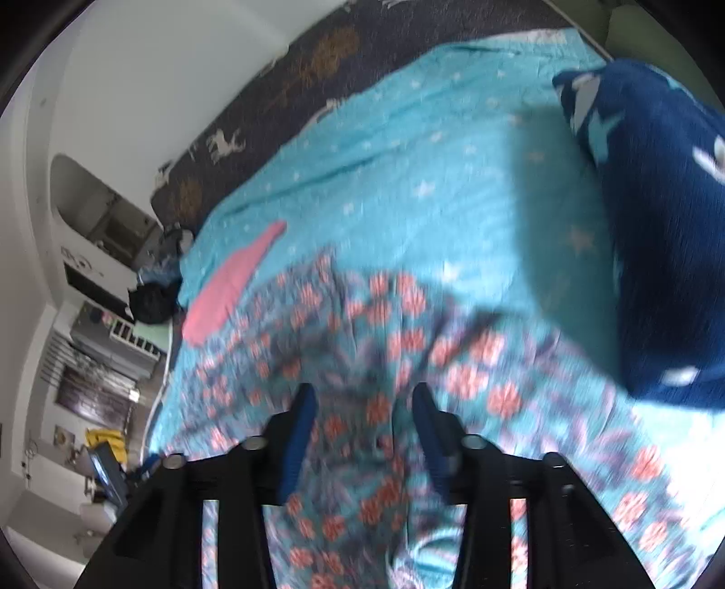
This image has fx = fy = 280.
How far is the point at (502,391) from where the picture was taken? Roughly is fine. Approximately 12 cm
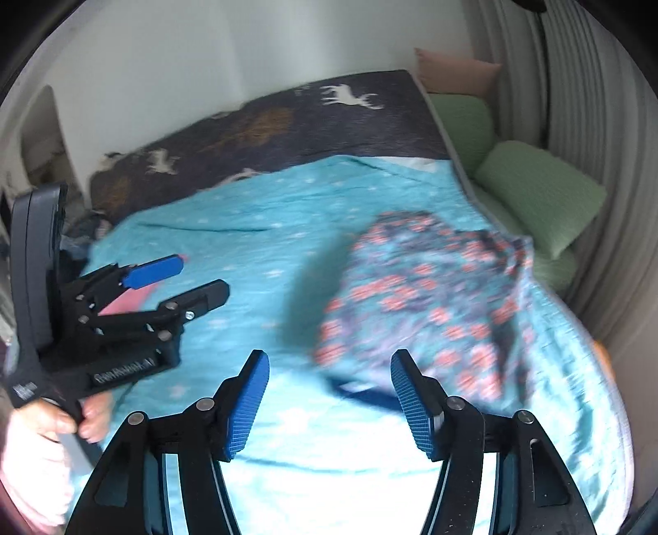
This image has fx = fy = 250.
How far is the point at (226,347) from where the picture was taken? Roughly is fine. Approximately 34 cm
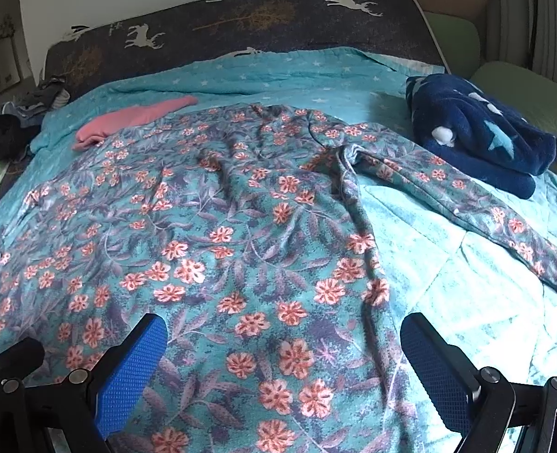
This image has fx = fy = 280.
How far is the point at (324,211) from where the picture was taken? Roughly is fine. Approximately 22 cm
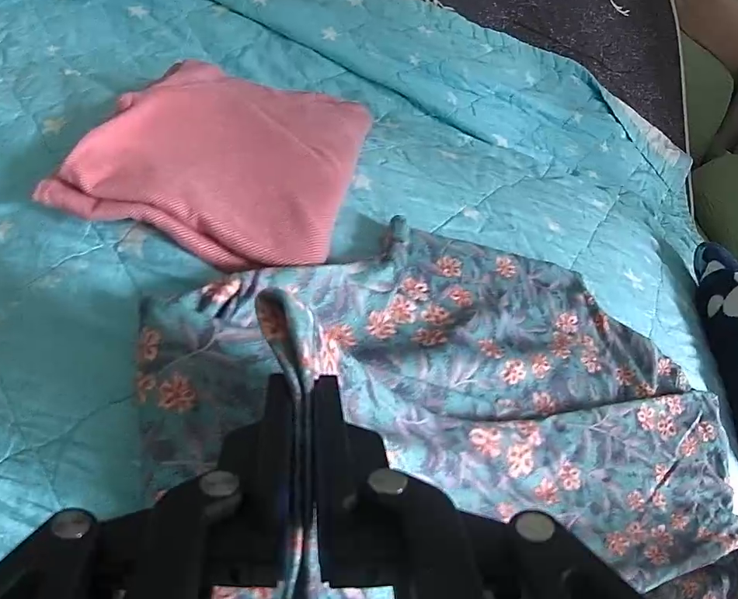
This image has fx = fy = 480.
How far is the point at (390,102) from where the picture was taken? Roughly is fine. Approximately 60 cm
